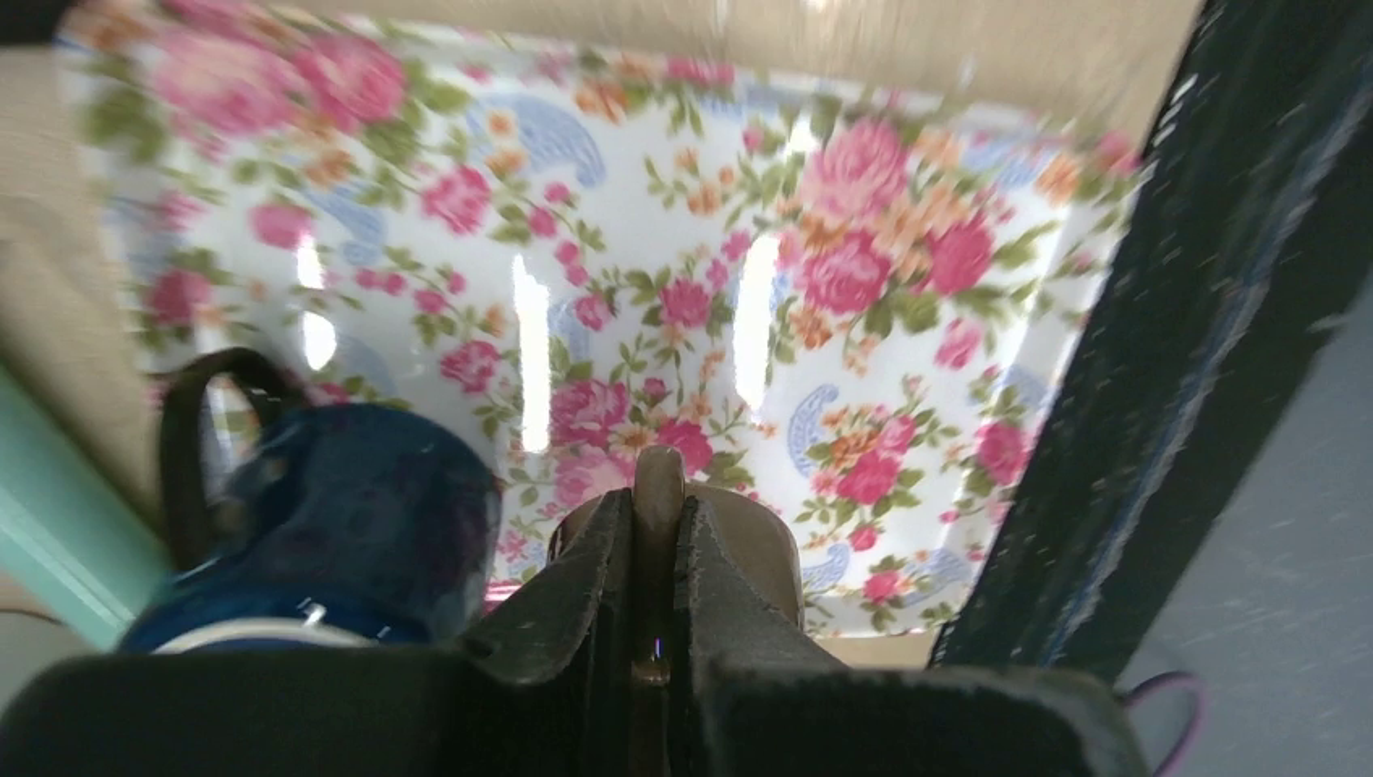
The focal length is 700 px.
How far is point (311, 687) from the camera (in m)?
0.032
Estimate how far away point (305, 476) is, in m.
0.191
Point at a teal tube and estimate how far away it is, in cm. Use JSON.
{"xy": [83, 554], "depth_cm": 20.9}
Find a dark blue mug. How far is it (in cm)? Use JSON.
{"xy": [331, 557], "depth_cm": 16.7}
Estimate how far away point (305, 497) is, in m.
0.183
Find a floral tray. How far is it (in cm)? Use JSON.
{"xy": [603, 251], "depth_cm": 21.5}
